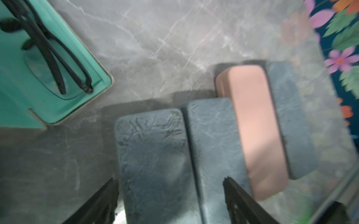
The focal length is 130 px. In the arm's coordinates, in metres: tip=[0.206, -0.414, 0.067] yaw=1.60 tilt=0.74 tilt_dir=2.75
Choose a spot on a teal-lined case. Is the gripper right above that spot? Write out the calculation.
Teal-lined case: pixel (38, 100)
Going straight down, the gripper lands at: (165, 175)
Error right in the image ≈ -0.110 m
Error up in the image ≈ 0.062 m
Image right, in the arm's axes = (cos(yaw), sin(yaw)) = (cos(1.60), sin(1.60)) = (-0.029, 1.000)
Image up, in the arm's axes = (-sin(yaw), cos(yaw)) = (-1.000, -0.029)
Move = error right * image right + error up * image up = -0.110 * (-0.029, 1.000) + 0.062 * (-1.000, -0.029) = (-0.059, -0.112) m
Target = tip + move = (0.206, -0.414) + (-0.059, -0.112) = (0.147, -0.526) m
Distance to move = sqrt((-0.059)^2 + (-0.112)^2) = 0.127 m
Lined up (within 0.02 m)? 0.127 >= 0.02, so no
